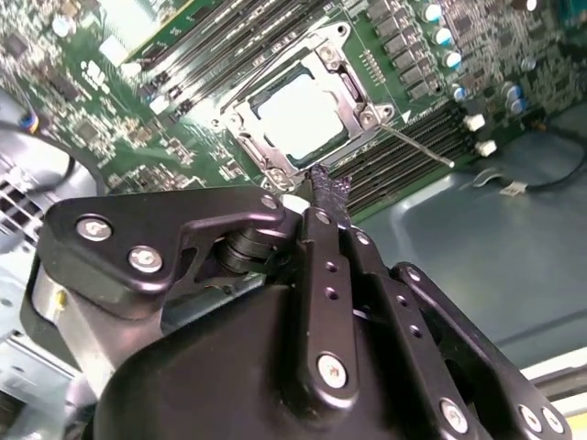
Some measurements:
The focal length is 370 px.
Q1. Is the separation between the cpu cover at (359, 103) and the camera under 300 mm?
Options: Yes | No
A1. Yes

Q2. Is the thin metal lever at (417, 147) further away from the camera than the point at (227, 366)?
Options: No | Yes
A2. Yes

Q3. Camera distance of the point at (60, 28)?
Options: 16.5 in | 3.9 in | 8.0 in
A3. 8.0 in

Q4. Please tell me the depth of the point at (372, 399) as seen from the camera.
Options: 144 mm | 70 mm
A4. 70 mm

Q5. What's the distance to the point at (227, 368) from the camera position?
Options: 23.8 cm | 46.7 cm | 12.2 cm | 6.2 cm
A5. 6.2 cm

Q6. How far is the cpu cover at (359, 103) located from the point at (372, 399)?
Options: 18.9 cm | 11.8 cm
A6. 18.9 cm

